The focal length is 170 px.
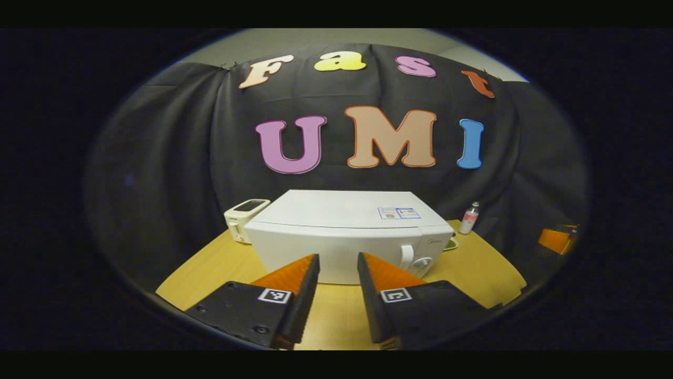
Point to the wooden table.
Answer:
(473, 268)

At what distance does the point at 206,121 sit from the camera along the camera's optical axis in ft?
1.918

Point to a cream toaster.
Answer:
[245,218]

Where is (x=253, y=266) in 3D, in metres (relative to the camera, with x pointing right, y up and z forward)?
(-0.265, -0.265, 0.444)

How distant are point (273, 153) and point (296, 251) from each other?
514 mm

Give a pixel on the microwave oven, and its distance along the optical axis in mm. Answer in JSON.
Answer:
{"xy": [347, 237], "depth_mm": 259}

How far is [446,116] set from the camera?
0.487m

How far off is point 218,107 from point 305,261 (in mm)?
904

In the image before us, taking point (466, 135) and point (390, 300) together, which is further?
point (466, 135)

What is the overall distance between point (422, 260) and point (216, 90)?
1.120 m

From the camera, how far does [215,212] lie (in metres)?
0.727

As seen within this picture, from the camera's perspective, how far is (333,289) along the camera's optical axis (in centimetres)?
33.5

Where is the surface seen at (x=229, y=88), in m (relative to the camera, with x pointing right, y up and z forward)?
(-0.523, 0.579, 0.536)

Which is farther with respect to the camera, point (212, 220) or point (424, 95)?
point (212, 220)

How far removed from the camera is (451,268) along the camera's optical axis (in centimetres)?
37.8

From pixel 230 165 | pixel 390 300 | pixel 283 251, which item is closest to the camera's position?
pixel 390 300

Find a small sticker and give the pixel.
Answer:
(400, 211)

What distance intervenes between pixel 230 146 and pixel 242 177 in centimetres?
17.8

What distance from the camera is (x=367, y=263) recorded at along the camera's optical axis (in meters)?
0.118

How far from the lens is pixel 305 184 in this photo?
0.667m

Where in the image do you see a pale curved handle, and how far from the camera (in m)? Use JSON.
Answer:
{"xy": [406, 256], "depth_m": 0.249}

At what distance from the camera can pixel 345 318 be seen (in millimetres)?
253

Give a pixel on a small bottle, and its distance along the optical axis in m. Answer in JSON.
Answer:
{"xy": [469, 218], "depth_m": 0.526}
